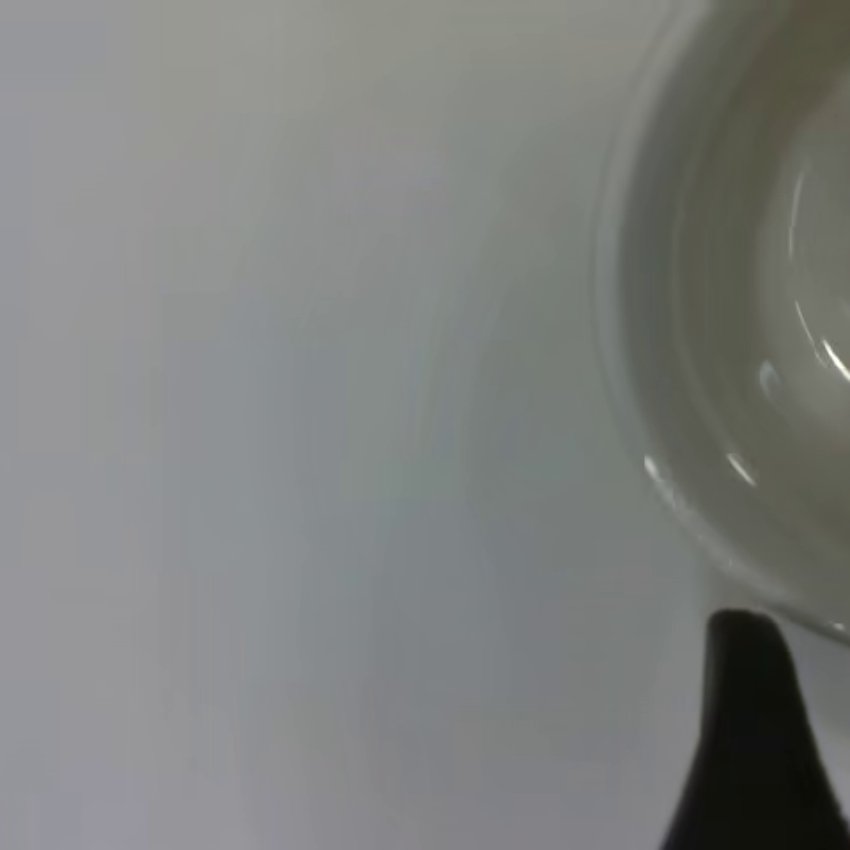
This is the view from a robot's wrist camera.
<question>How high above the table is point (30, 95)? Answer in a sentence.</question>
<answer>It's 0.0 centimetres up.</answer>
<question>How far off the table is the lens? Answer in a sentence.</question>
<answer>It's 21.3 centimetres up.</answer>
